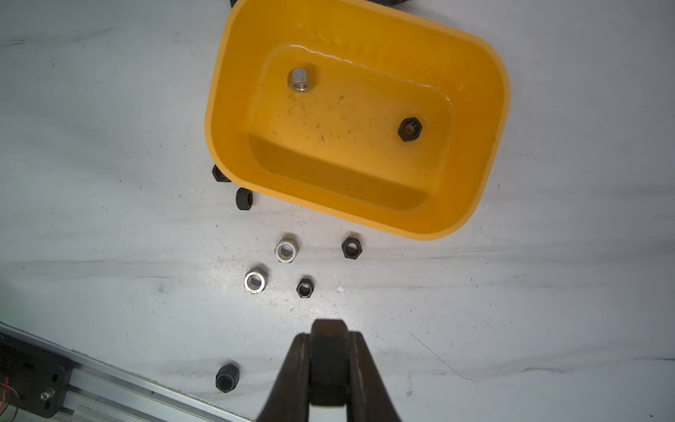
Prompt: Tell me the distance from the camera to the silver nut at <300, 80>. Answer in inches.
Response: 9.3

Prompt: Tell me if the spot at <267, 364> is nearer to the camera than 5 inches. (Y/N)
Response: N

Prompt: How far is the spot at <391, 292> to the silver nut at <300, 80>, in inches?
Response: 9.4

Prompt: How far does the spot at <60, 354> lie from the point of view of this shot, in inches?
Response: 11.4

